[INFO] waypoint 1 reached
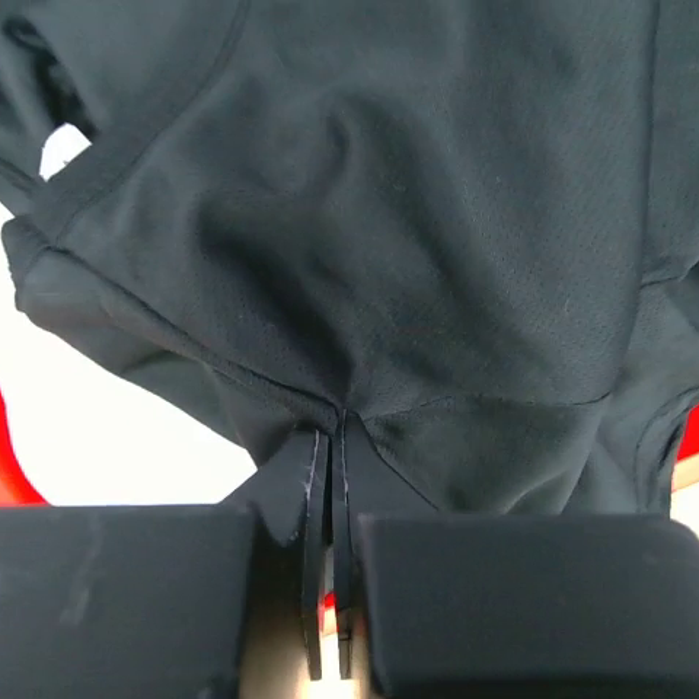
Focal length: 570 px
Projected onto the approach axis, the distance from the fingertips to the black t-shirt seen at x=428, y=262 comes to 1.6 centimeters.
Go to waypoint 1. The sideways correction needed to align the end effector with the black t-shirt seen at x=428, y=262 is 2.2 centimeters right.
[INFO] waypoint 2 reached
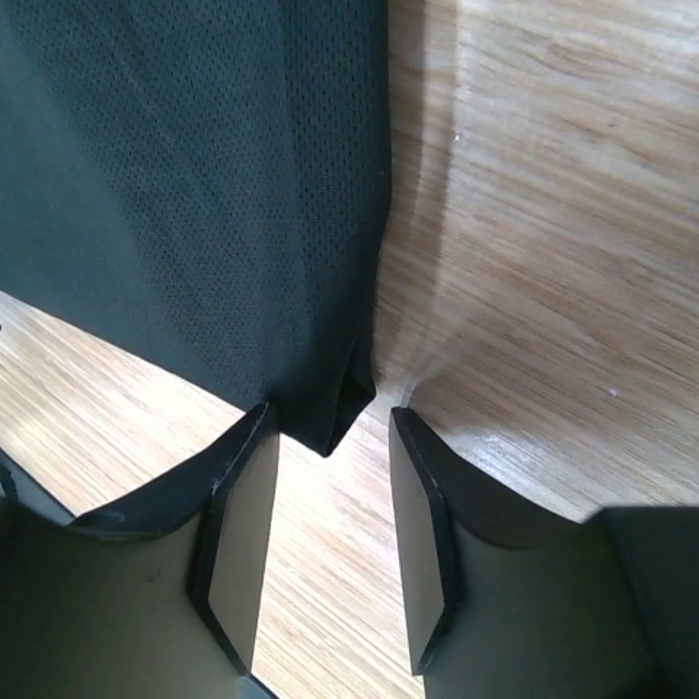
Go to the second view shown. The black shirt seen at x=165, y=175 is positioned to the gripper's left.
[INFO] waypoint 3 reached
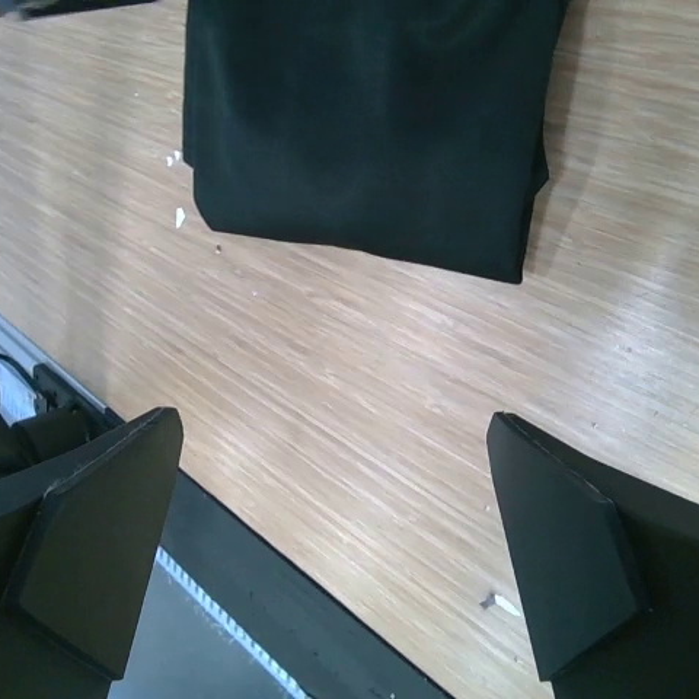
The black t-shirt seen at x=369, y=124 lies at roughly 29.9 centimeters from the camera.
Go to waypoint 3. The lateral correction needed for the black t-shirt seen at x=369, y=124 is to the right.
